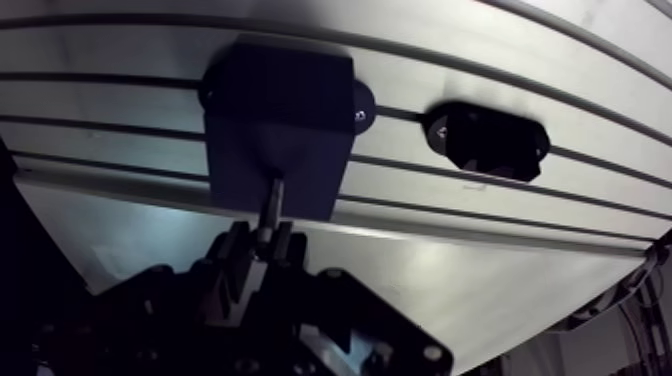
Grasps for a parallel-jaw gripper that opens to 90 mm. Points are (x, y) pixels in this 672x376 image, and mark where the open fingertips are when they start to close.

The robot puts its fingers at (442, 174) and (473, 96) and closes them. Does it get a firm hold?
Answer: Yes

